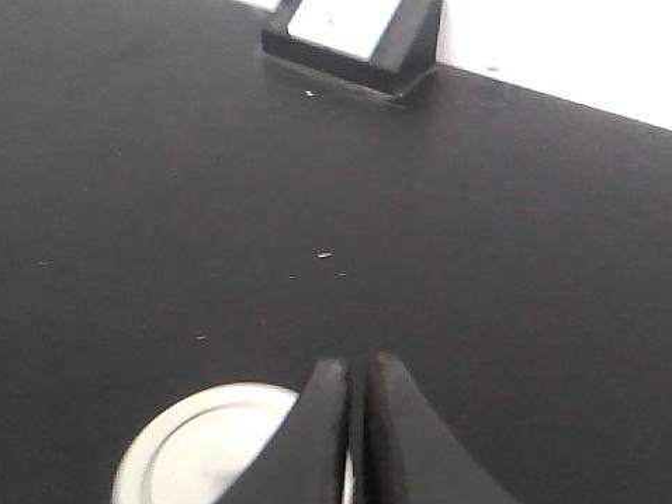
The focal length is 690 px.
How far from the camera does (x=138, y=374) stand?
1.250ft

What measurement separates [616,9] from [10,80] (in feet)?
1.69

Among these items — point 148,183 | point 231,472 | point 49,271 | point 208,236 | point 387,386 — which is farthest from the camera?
point 148,183

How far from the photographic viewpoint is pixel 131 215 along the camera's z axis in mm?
482

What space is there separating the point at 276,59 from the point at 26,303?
0.35m

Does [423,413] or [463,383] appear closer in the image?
[423,413]

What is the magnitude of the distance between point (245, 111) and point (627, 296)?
0.34 meters

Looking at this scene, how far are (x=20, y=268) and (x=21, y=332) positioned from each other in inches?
2.13

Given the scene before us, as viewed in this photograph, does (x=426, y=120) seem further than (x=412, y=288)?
Yes

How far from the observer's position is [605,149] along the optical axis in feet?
1.87

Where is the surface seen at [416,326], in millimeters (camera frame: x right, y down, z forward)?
(48, 44, 415)

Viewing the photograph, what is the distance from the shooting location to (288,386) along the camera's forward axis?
1.248ft

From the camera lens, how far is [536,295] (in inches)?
17.27

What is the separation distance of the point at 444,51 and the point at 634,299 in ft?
1.10

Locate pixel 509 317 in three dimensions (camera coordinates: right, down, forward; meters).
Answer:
(0.106, 0.040, 0.423)

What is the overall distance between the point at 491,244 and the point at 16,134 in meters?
0.37

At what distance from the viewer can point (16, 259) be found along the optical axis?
1.457 feet

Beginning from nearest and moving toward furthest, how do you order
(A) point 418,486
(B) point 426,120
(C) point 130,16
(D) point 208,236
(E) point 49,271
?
(A) point 418,486 < (E) point 49,271 < (D) point 208,236 < (B) point 426,120 < (C) point 130,16

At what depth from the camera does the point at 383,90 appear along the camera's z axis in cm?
62.3

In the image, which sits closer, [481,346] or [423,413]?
[423,413]

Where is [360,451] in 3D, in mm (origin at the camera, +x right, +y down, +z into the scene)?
(4, 31, 111)

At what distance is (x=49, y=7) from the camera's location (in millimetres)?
726

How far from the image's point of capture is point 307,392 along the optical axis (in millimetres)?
104
